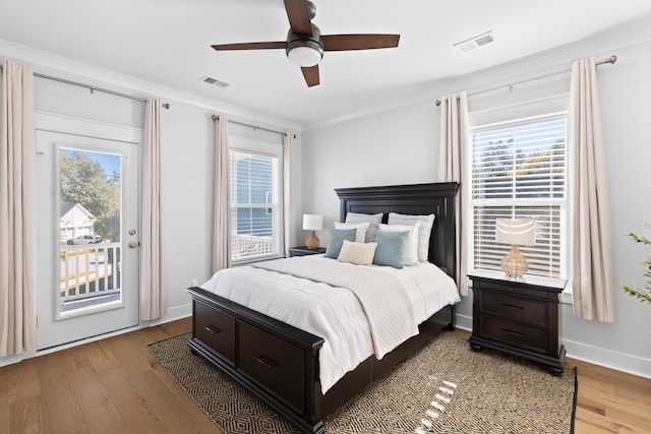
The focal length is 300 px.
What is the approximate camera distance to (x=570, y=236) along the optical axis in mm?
2832

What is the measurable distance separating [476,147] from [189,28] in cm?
306

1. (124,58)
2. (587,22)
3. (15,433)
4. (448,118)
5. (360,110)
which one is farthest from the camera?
(360,110)

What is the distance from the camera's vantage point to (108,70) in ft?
10.4

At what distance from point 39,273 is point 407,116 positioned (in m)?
4.33

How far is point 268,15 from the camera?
2.26 m

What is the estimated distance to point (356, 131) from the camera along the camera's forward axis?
15.0 feet

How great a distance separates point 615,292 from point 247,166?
442cm

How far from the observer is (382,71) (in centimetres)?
323

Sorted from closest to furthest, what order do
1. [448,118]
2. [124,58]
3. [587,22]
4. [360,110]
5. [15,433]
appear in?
[15,433], [587,22], [124,58], [448,118], [360,110]

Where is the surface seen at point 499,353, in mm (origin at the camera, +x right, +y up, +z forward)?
(1617, -1263, 2816)

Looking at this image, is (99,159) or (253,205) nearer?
(99,159)

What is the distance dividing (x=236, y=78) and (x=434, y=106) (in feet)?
7.74

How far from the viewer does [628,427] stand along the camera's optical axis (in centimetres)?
188

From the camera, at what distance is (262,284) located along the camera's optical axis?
95.5 inches

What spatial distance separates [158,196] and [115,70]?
53.9 inches

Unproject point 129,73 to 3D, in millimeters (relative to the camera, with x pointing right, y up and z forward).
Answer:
(-2103, 1540, 3264)

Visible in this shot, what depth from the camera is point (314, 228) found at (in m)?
4.61

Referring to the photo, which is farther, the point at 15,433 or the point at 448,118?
the point at 448,118

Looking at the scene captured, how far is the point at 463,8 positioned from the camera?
2211 millimetres

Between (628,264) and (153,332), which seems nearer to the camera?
(628,264)

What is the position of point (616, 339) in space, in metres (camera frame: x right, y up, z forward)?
(2.50, -1.05, 2.60)

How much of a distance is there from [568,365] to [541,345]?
417mm
